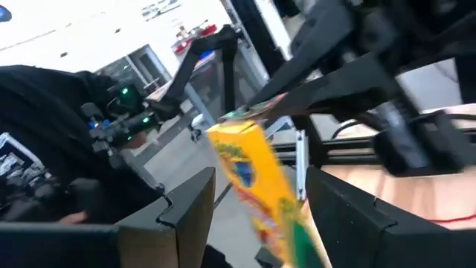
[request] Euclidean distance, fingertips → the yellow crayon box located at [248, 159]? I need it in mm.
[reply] 11
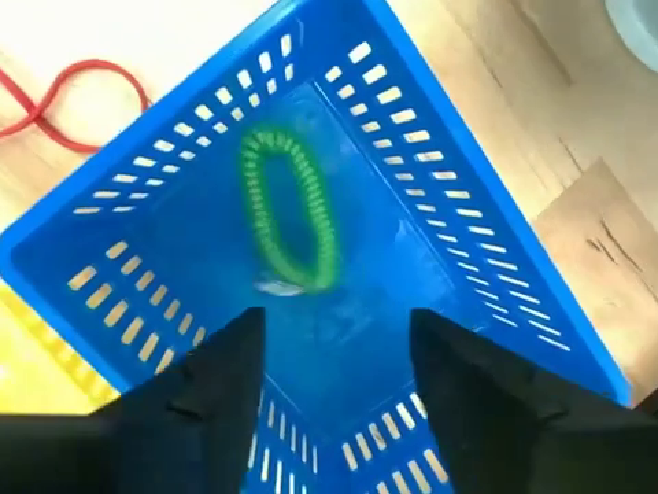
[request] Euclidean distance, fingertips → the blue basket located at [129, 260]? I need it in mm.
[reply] 83
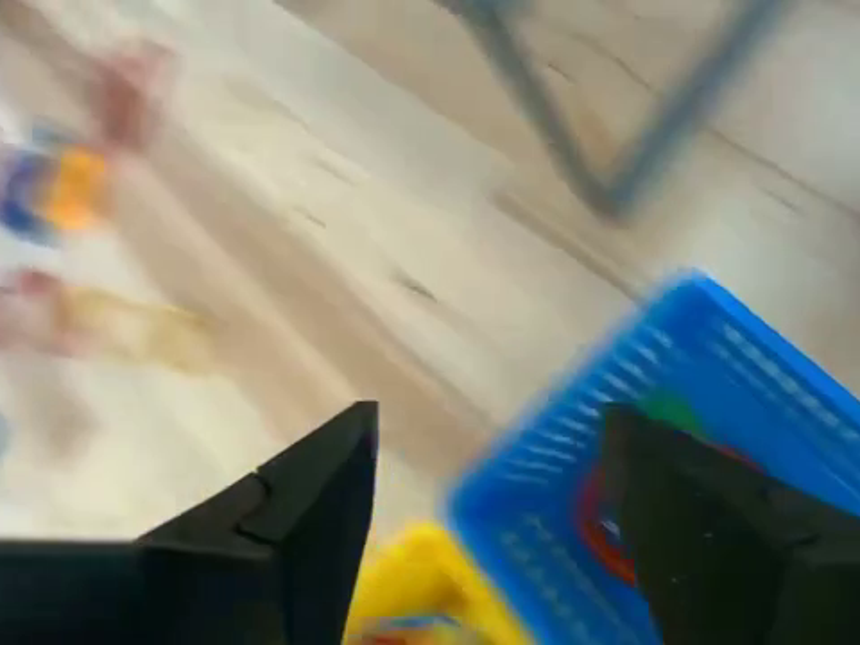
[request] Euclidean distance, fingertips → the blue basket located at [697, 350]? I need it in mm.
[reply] 136
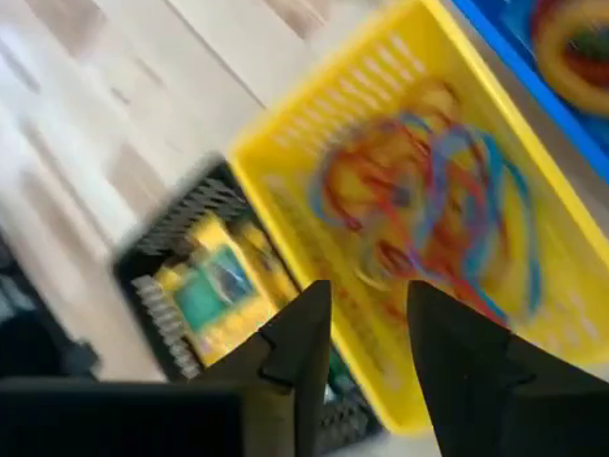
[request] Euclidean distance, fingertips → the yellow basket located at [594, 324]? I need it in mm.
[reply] 116
